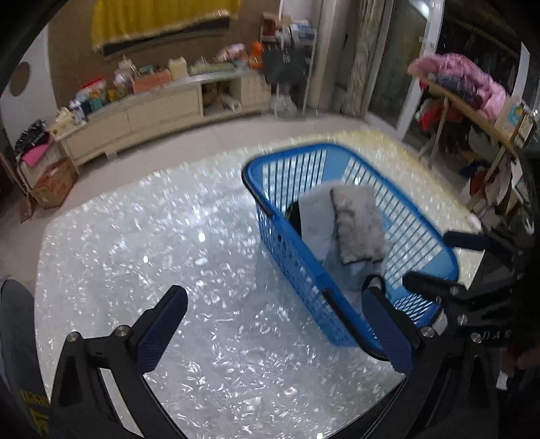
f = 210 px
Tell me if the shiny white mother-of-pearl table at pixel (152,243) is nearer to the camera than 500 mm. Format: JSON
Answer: {"estimate": true}
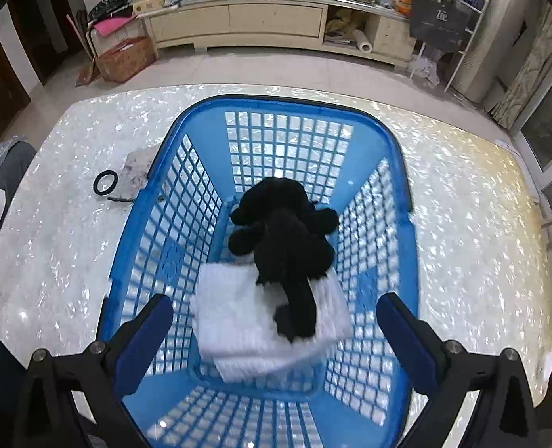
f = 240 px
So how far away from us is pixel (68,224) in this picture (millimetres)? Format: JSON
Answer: {"estimate_mm": 267}
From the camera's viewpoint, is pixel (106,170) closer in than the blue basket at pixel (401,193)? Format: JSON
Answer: {"estimate": false}
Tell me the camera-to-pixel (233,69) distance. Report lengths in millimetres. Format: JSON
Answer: {"estimate_mm": 1149}
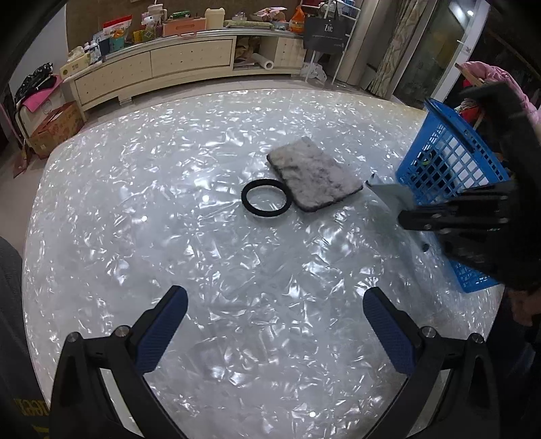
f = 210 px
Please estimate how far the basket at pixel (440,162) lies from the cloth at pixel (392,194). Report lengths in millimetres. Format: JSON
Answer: {"estimate_mm": 85}
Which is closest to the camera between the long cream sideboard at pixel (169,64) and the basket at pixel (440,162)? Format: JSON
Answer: {"estimate": "basket"}
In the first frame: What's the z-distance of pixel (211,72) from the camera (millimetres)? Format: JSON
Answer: {"estimate_mm": 1159}
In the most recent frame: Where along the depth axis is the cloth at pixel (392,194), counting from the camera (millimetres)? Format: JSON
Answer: {"estimate_mm": 192}
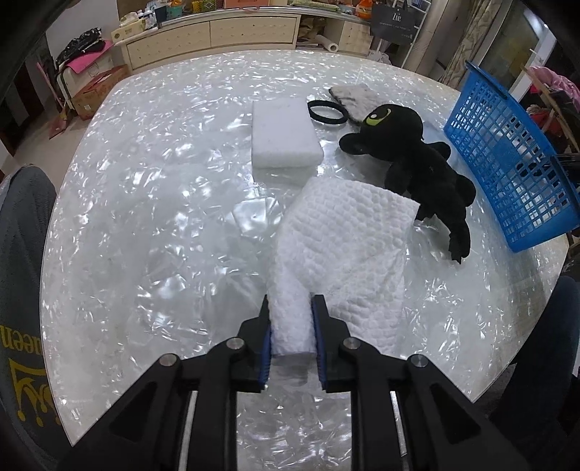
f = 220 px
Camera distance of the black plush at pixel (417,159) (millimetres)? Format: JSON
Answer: {"estimate_mm": 153}
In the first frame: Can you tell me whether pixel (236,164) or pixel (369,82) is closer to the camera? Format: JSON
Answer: {"estimate": "pixel (236,164)"}
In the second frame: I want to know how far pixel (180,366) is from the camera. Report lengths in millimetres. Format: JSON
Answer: {"estimate_mm": 190}
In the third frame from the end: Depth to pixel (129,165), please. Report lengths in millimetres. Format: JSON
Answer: {"estimate_mm": 301}
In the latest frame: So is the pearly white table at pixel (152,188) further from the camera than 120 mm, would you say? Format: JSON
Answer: {"estimate": true}
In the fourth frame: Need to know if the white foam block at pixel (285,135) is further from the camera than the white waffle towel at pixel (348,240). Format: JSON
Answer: {"estimate": true}
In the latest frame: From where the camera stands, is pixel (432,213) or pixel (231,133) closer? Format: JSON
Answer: {"estimate": "pixel (432,213)"}
